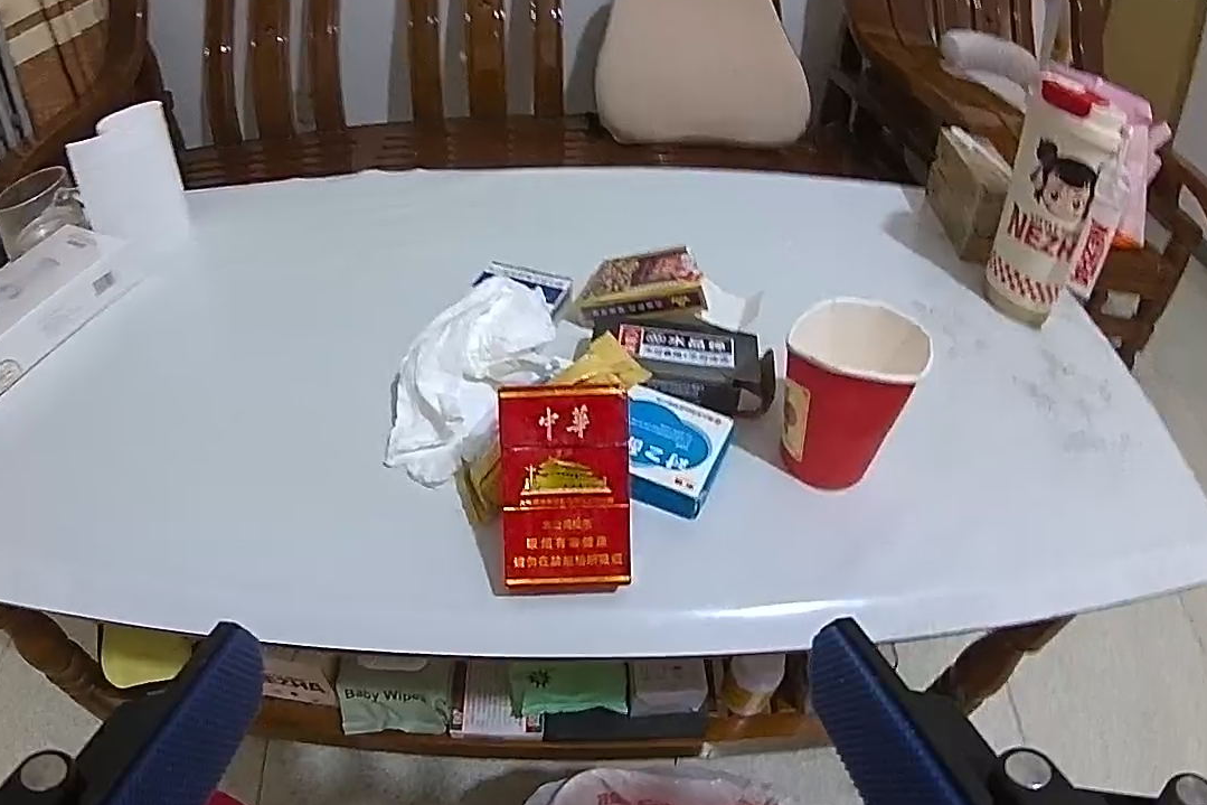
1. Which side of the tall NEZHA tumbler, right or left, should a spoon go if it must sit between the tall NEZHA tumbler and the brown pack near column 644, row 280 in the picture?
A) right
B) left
B) left
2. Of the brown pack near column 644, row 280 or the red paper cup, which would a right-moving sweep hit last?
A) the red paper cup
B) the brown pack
A) the red paper cup
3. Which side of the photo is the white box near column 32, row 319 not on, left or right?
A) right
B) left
A) right
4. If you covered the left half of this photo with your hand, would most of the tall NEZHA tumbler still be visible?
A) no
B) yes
B) yes
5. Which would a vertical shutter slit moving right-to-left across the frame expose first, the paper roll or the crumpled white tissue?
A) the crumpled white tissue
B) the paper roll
A) the crumpled white tissue
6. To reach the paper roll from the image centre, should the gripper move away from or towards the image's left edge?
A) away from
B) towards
B) towards
